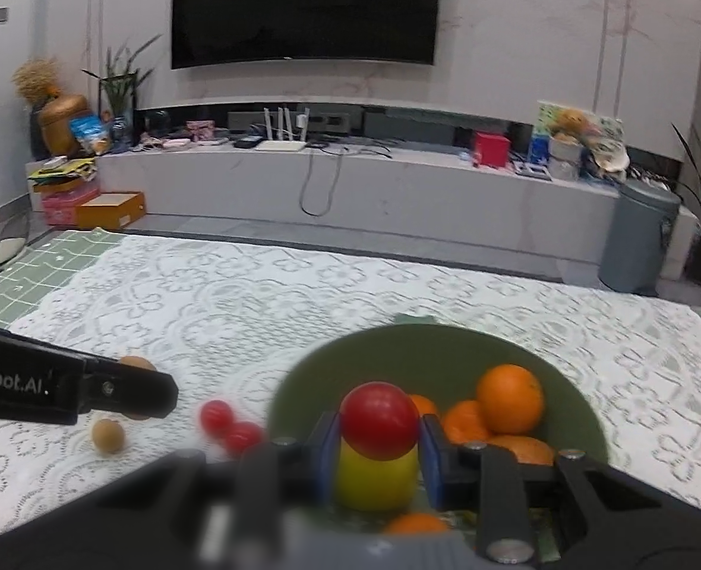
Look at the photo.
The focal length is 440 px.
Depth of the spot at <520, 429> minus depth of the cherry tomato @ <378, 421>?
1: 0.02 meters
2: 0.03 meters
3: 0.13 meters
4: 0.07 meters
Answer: 3
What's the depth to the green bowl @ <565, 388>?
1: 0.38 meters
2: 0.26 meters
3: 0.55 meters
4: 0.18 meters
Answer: 2
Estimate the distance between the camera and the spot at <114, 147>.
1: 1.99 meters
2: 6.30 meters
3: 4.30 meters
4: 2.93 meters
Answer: 1
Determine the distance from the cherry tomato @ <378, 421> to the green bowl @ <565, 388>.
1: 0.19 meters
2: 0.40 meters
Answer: 1
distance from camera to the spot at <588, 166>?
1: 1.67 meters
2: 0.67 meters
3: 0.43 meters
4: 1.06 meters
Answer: 1
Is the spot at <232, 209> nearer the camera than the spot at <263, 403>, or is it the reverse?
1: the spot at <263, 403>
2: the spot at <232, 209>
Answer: 1
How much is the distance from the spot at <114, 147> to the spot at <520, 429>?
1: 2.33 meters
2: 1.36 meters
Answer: 1
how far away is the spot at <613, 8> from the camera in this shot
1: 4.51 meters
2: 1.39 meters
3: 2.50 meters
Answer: 2
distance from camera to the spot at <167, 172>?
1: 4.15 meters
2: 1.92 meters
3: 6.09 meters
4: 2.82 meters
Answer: 2
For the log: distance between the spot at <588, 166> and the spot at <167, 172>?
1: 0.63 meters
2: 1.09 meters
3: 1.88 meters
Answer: 3
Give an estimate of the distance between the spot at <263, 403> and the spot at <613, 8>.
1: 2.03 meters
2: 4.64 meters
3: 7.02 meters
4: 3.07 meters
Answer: 1
